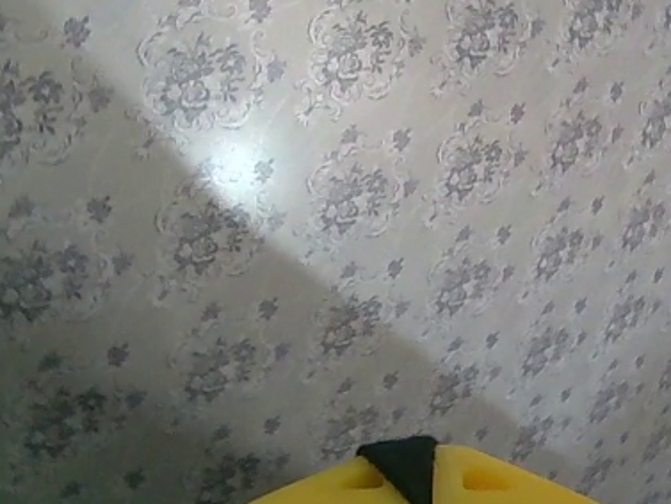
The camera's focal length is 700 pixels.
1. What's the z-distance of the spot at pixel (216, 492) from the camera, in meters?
0.467 m
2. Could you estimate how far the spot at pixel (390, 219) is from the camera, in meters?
0.439 m
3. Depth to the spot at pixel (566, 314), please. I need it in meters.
0.545 m
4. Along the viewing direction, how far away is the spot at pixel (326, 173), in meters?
0.407 m
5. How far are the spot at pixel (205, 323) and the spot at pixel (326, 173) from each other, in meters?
0.111 m
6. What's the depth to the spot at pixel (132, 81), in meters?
0.343 m
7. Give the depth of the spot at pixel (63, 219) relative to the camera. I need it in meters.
0.358 m
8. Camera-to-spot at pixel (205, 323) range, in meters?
0.414 m
